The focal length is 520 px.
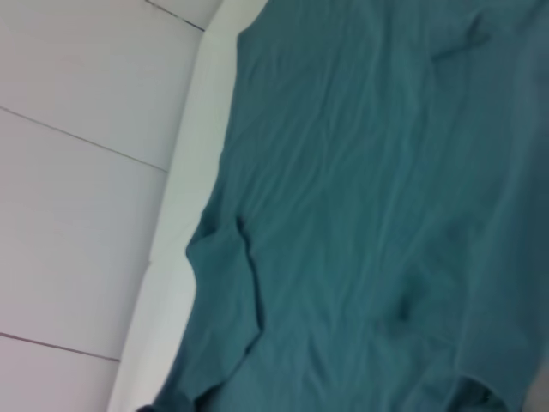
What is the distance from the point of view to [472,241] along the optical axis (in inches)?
10.68

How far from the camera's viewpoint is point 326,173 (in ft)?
1.448

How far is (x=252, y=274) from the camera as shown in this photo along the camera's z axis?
49.8cm

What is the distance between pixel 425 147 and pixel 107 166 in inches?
32.20

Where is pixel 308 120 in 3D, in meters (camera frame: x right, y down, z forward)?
(0.029, -0.087, 0.516)

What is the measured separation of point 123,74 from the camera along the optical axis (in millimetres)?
1110

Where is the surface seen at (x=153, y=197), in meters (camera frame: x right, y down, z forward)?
(-0.254, -0.021, 1.056)

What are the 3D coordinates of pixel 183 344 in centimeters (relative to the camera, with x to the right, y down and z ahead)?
(-10.5, 14.8, 56.9)

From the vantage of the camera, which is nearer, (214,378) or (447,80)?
(447,80)

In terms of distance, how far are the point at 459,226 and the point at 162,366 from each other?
50.0 centimetres

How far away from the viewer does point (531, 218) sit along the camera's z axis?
246 mm

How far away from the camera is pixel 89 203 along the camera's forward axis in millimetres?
984

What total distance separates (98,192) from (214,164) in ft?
1.091

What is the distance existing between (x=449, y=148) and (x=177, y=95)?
36.89 inches

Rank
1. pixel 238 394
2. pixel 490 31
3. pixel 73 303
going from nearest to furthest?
pixel 490 31 < pixel 238 394 < pixel 73 303

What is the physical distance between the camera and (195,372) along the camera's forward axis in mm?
524

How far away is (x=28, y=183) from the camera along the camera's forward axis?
0.940 meters

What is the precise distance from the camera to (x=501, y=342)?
0.775 feet

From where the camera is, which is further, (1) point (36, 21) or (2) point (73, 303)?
(1) point (36, 21)

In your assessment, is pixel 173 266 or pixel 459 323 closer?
pixel 459 323

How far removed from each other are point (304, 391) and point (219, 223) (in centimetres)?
31.7

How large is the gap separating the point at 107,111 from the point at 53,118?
0.106 m

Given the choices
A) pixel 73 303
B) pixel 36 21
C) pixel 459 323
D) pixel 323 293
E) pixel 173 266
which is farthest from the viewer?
pixel 36 21
